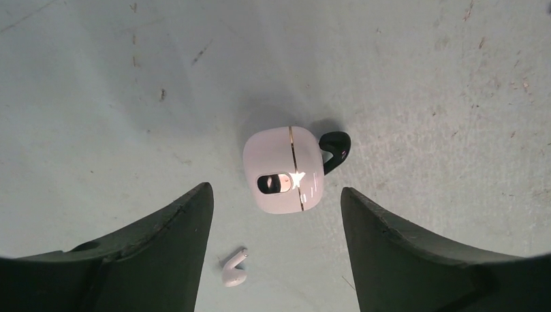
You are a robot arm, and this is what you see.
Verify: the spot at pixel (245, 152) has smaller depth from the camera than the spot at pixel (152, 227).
No.
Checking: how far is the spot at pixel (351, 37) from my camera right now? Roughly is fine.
Its depth is about 6 inches.
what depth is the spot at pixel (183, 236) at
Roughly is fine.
It's roughly 5 inches from the lens.
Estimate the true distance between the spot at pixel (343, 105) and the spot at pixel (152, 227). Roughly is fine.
I'd say 5 inches.
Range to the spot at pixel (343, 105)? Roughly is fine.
Its depth is about 7 inches.
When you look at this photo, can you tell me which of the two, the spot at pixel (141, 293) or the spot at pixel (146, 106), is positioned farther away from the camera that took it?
The spot at pixel (146, 106) is the more distant one.
